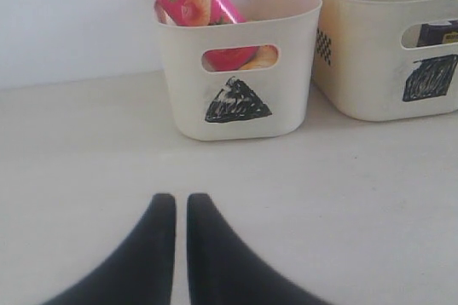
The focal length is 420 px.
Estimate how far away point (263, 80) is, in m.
0.430
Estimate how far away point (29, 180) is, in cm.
46.1
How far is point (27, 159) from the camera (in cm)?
49.6
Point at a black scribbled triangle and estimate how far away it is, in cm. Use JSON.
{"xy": [236, 102], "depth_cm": 44.5}
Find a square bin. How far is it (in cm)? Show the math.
Position in the image: (257, 102)
Edge pixels: (162, 60), (314, 48)
Size in pixels = sqrt((314 - 162)**2 + (60 - 48)**2) = 152 px
Physical size ~ 15.7 cm
Distance from the camera = focal length * physical size / size in pixels = 420 * 15.7 / 152 = 43.4 cm
